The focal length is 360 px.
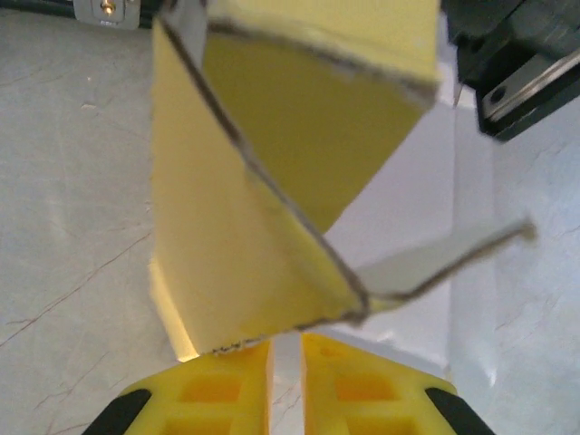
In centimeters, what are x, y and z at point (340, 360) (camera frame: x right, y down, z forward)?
(1.2, 3.0, 7.5)

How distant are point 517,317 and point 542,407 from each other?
2.09 inches

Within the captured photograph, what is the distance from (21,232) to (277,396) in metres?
0.125

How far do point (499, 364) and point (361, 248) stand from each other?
0.374 ft

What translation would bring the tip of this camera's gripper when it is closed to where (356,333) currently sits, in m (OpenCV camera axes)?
(0.036, 0.024, 0.089)

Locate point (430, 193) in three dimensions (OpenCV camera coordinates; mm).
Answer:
(96, -17, 234)

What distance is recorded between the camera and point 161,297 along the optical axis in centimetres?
15.1

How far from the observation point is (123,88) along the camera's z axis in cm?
17.2

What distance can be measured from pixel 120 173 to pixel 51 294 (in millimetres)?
57

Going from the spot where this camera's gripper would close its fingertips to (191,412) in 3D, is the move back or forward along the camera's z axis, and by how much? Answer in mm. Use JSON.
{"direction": "back", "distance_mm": 35}

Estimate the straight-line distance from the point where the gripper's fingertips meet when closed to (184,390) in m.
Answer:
0.033

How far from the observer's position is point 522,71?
0.113 m

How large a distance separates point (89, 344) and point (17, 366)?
0.074 ft

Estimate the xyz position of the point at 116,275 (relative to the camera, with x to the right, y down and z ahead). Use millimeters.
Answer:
(-70, 23, 146)

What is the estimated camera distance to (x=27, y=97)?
15.3cm

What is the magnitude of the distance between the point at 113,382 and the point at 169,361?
0.84 inches

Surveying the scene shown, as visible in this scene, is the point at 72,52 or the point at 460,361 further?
the point at 460,361

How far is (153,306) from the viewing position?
148 mm

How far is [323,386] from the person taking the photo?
2.55 inches

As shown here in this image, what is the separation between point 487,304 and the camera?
0.225m

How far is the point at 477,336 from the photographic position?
21.3 centimetres

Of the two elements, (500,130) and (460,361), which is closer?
(500,130)

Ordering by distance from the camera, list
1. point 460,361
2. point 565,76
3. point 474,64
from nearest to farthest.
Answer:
1. point 565,76
2. point 474,64
3. point 460,361

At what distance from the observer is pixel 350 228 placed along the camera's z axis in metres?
0.200

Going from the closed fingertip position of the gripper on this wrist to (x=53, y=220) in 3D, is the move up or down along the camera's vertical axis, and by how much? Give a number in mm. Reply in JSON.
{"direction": "up", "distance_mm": 34}

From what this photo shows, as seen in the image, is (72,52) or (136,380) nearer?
(136,380)

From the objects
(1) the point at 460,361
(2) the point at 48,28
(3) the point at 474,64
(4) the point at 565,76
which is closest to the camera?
(4) the point at 565,76
